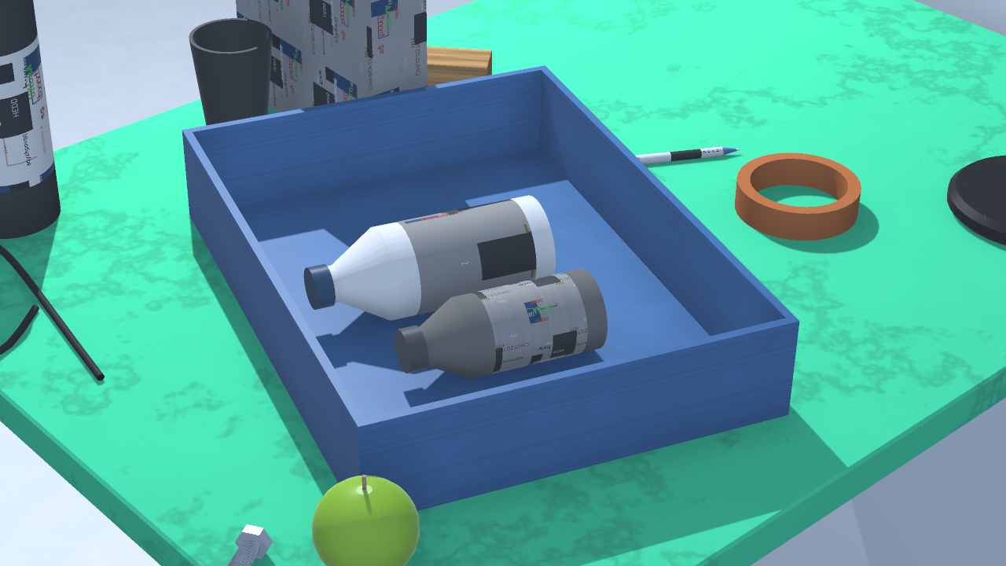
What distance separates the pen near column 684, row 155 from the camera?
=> about 1.53 m
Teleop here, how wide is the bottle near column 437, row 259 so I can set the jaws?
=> about 0.06 m
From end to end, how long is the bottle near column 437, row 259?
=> about 0.18 m
